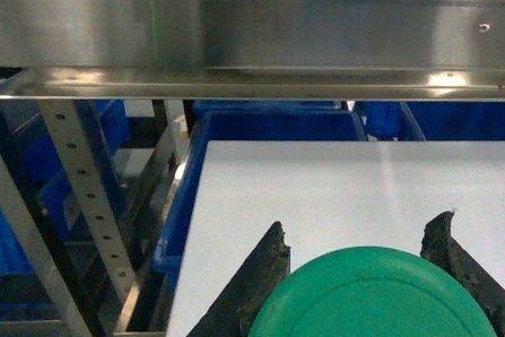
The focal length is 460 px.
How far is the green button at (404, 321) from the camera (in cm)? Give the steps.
Physical span ≈ 3.5 cm
Endpoints: (255, 321), (488, 321)
Span in pixels = 488 - 255 = 233 px
Depth = focal length * physical span / span in pixels = 460 * 3.5 / 233 = 6.9 cm
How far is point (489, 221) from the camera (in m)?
0.441
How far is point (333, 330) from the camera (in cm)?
6.6
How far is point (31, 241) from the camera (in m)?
0.709
